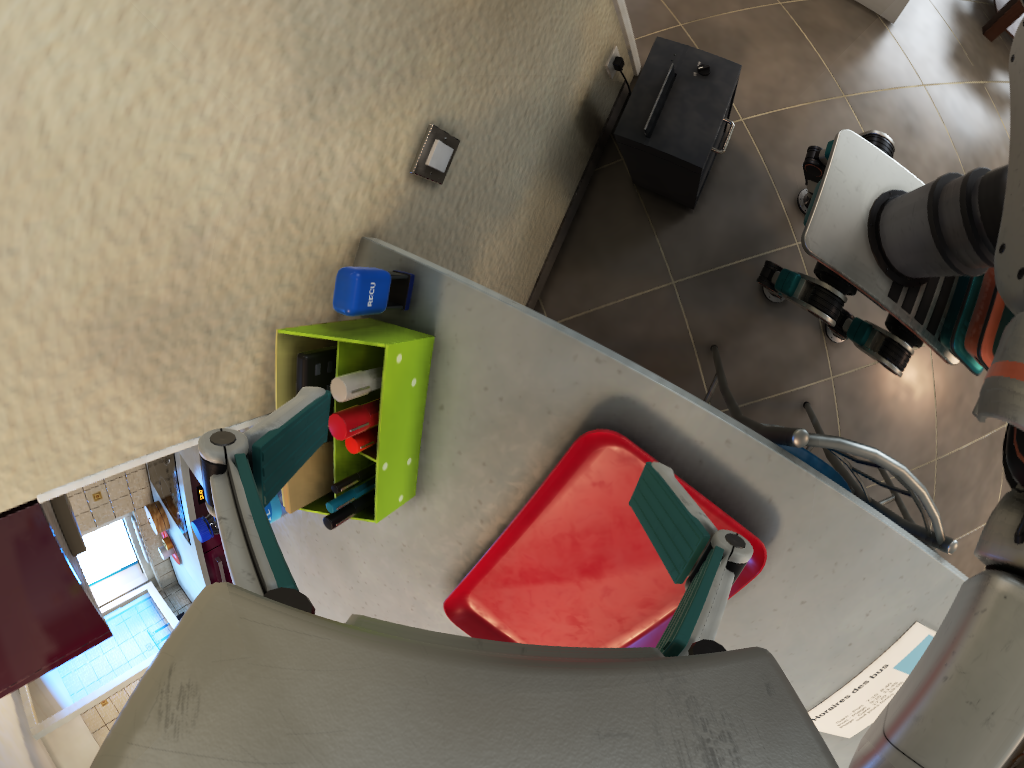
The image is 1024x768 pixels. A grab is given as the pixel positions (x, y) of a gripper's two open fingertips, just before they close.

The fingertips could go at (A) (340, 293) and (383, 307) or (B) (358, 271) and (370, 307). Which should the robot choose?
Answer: A

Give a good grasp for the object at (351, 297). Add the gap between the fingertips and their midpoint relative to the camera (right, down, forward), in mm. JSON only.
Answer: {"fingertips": [[360, 319], [364, 262]], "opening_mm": 67, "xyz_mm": [-176, -109, 431]}

